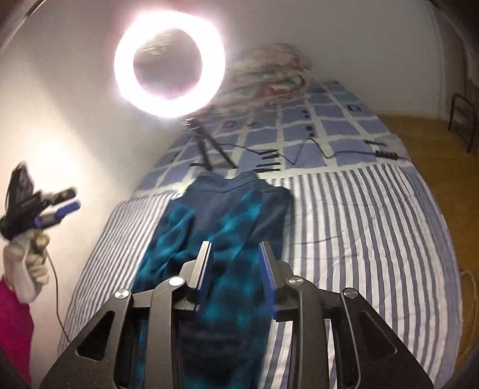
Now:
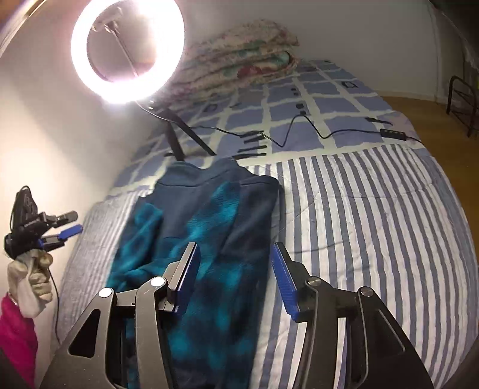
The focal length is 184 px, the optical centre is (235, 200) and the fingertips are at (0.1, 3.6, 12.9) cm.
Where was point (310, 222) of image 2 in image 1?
[313, 222]
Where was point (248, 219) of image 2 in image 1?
[268, 217]
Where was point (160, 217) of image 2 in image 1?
[192, 215]
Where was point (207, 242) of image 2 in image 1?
[238, 233]
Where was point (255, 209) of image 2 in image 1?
[273, 211]
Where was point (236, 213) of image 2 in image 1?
[259, 213]
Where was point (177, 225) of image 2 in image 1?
[209, 222]
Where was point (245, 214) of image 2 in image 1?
[266, 214]
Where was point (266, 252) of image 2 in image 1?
[281, 243]
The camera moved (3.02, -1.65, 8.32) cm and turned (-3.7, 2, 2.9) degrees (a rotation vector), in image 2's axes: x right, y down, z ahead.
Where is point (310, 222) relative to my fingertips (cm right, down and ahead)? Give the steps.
In image 1: (313, 222)
Lens distortion: small
Without the rotation = (313, 222) rotated by (3.7, -2, -2.9) degrees = (306, 206)
Shift in y = 206 - 222 = -16 px
Pixels from centre = 206 - 200 = 6 px
Depth = (focal length * move down - pixels from centre * move ahead) / shift = (184 * (-1.65) - 6 * 8.32) / (-16) = (-303.6 - 49.92) / (-16) = -353.52 / (-16) = 22.1 cm
Right of the camera ≈ 9.5 cm
Down from the camera ≈ 2.8 cm
From the fingertips = (right, down, depth) - fingertips = (9.5, 2.8, 22.1) - (0.1, 3.6, 12.9) = (9.4, -0.8, 9.2) cm
Between the fingers? no
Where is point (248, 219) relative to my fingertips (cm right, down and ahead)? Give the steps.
In image 1: (268, 217)
Lens distortion: small
Without the rotation = (268, 217) rotated by (3.7, -2, -2.9) degrees = (262, 204)
Shift in y = 204 - 219 = -15 px
Pixels from centre = 204 - 200 = 4 px
Depth = (focal length * move down - pixels from centre * move ahead) / shift = (184 * (-1.65) - 4 * 8.32) / (-15) = (-303.6 - 33.28) / (-15) = -336.88 / (-15) = 22.5 cm
Right of the camera = (x - centre x) * depth / focal length = (248 - 235) * 22.5 / 184 = 1.6 cm
Down from the camera = (y - centre y) * depth / focal length = (219 - 200) * 22.5 / 184 = 2.3 cm
From the fingertips = (right, down, depth) - fingertips = (1.6, 2.3, 22.5) - (0.1, 3.6, 12.9) = (1.5, -1.3, 9.6) cm
Between the fingers? no
